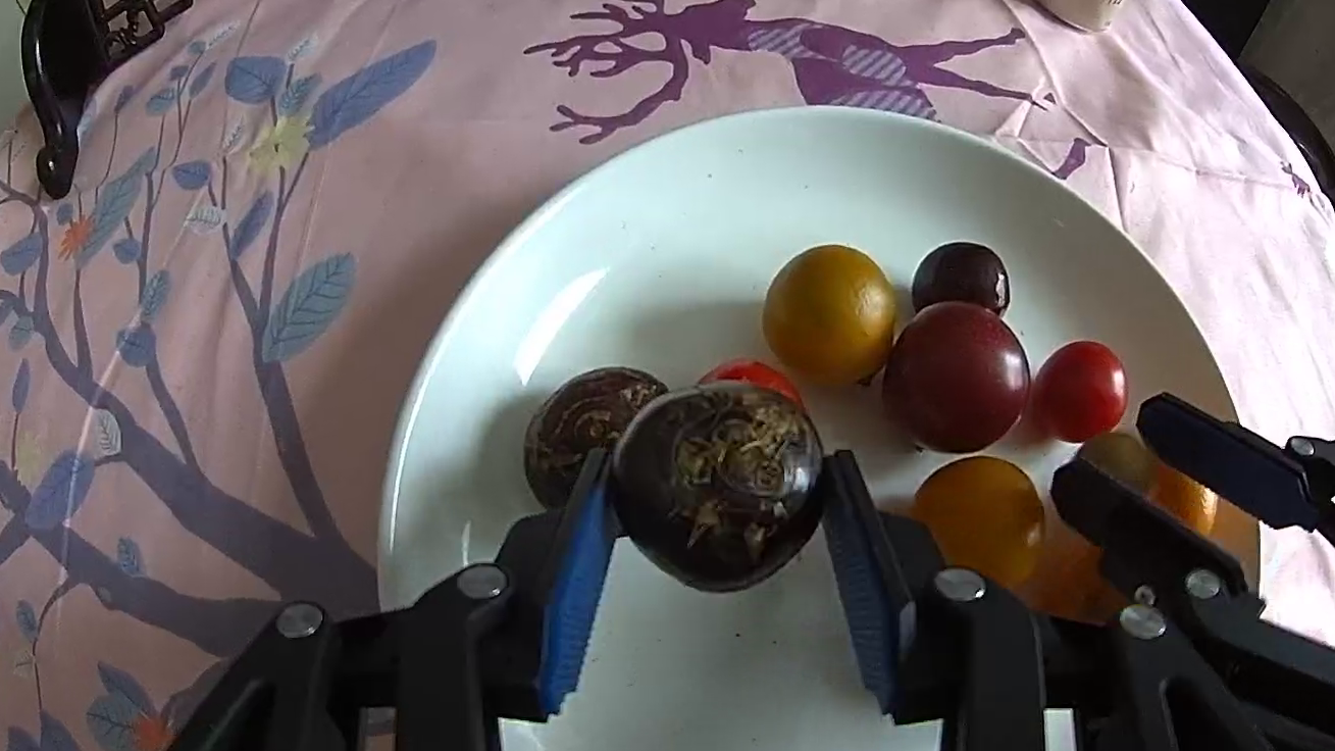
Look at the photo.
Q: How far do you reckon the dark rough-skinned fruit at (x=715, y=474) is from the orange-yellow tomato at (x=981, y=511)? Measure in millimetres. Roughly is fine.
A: In the real scene, the dark rough-skinned fruit at (x=715, y=474) and the orange-yellow tomato at (x=981, y=511) are separated by 70 mm, point to point.
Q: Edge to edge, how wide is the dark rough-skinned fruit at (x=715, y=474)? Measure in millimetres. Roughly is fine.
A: To fit around the dark rough-skinned fruit at (x=715, y=474), the fingers should spread 37 mm.
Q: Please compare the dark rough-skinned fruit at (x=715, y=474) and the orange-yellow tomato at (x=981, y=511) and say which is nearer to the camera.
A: Between the dark rough-skinned fruit at (x=715, y=474) and the orange-yellow tomato at (x=981, y=511), the one that comes first in depth is the dark rough-skinned fruit.
